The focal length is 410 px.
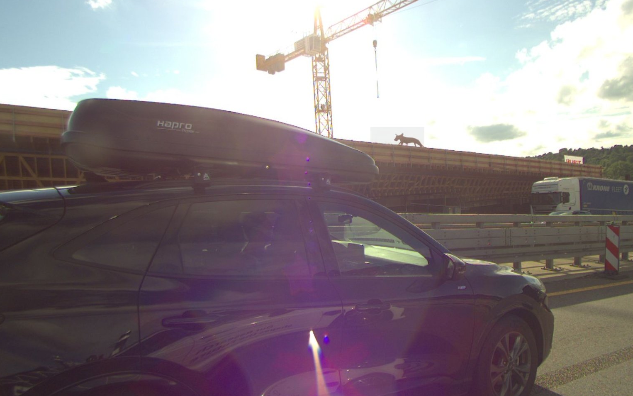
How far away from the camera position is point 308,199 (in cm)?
240

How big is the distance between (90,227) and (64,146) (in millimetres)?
464

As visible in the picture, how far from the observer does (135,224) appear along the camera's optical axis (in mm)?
2166

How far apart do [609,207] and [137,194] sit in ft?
131

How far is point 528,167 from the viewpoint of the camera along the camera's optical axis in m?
37.5

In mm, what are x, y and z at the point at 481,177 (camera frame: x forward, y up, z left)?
(37191, 1720, -14905)

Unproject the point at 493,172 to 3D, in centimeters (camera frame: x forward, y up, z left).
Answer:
(3675, 218, -1581)

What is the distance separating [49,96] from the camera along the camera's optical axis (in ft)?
6.41

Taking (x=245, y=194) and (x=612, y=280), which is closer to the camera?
(x=245, y=194)

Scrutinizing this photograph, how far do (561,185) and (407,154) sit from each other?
11.7 meters

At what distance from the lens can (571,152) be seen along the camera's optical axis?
41.8 meters

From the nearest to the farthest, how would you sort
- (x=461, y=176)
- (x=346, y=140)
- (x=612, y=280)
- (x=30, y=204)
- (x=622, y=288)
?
(x=30, y=204) < (x=622, y=288) < (x=612, y=280) < (x=346, y=140) < (x=461, y=176)

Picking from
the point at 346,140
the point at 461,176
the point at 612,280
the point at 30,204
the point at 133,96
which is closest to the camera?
the point at 30,204

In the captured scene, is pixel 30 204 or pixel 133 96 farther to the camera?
pixel 133 96

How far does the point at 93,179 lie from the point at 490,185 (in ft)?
132

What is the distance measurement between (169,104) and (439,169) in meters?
33.1

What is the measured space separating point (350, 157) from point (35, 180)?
83.1ft

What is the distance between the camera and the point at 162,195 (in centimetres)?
200

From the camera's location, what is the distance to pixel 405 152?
2945 cm

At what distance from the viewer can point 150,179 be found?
2019 millimetres

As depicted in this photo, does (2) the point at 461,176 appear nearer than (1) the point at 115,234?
No

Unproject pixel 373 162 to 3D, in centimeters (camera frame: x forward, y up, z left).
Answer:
(2835, 238, -396)

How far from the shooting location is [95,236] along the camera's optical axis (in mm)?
1727
